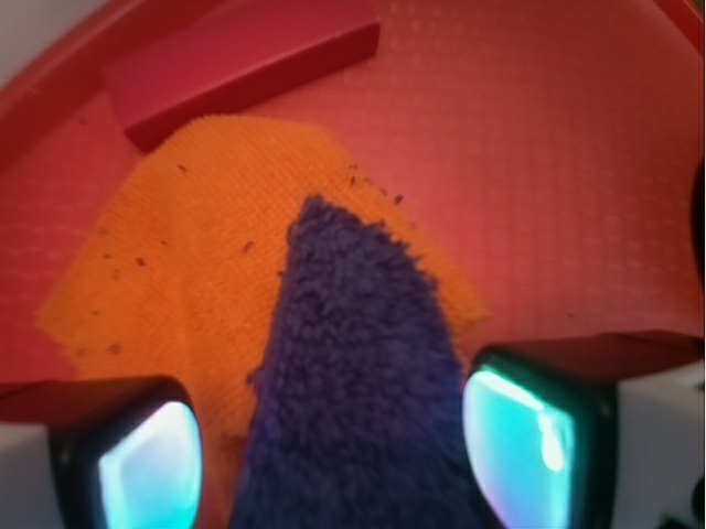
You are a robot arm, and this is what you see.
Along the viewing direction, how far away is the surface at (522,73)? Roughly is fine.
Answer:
The surface at (522,73) sits about 13 centimeters away.
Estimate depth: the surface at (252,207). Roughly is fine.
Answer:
10 centimeters.
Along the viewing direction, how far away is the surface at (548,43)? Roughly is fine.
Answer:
It's 13 centimeters away.
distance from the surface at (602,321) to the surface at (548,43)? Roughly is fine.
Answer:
roughly 11 centimeters
